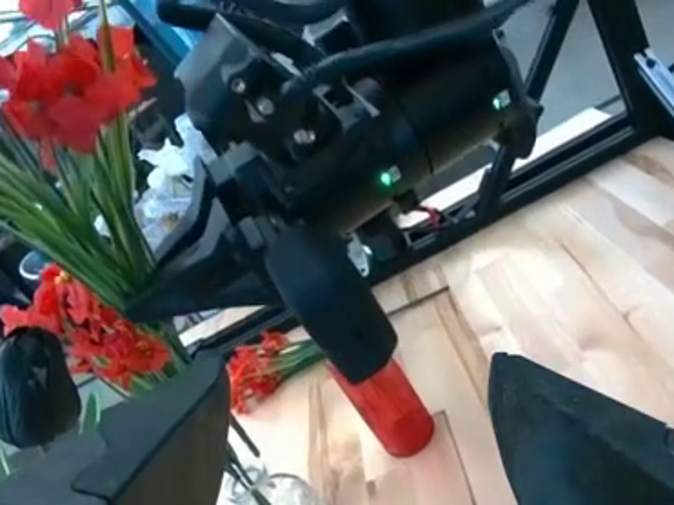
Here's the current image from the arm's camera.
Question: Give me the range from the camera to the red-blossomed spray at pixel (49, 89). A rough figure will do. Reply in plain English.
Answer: In this image, the depth of the red-blossomed spray at pixel (49, 89) is roughly 9 in.

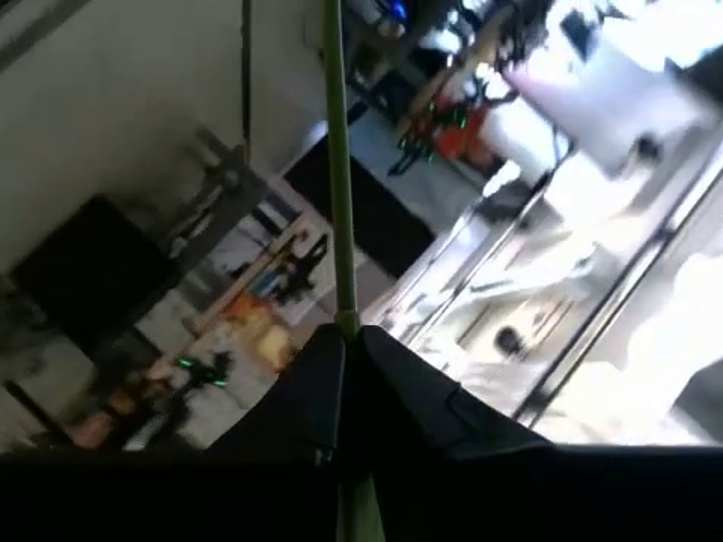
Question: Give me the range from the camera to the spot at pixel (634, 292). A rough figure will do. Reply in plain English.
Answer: In this image, the depth of the spot at pixel (634, 292) is roughly 117 in.

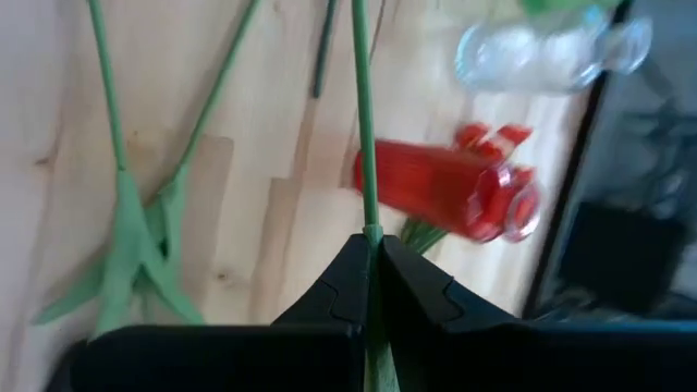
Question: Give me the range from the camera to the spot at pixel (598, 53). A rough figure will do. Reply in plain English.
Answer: In this image, the depth of the spot at pixel (598, 53) is roughly 10 in.

